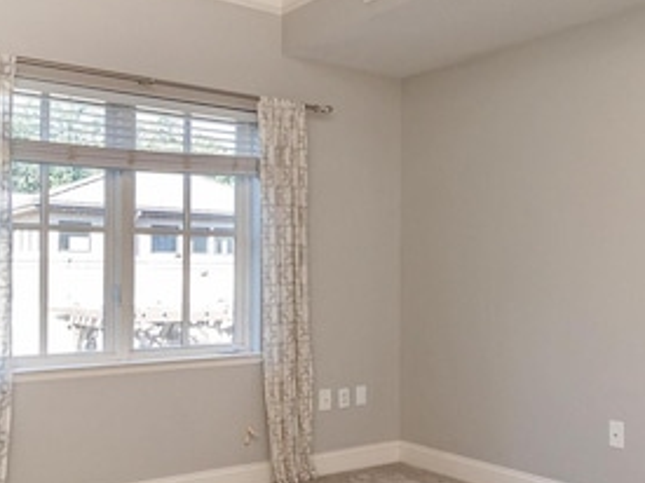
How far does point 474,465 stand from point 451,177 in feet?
5.50

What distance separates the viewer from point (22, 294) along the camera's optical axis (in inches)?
140

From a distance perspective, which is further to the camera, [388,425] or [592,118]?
[388,425]

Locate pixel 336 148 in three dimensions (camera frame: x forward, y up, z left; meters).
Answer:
(4.48, 0.54, -0.09)

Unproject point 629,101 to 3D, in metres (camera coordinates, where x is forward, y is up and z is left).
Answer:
(3.48, 0.65, -1.44)

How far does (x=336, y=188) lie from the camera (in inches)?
176

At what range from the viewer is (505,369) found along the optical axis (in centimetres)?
401

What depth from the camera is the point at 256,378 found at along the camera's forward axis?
13.5 ft

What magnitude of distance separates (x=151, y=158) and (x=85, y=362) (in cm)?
107

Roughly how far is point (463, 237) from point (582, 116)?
990mm

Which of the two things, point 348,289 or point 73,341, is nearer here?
point 73,341

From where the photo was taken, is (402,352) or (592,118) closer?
(592,118)

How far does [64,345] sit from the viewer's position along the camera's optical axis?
12.0 feet

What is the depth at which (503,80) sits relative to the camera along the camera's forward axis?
4103 mm

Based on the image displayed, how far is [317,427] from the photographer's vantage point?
4.33m

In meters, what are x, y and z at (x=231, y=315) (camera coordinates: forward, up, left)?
(4.23, -0.43, 0.51)

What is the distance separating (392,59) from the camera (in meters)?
4.33

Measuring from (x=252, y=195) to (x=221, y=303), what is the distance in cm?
63

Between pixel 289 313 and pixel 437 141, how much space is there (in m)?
1.38

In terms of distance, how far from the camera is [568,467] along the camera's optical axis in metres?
3.65

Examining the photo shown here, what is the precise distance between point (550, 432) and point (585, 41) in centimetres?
198
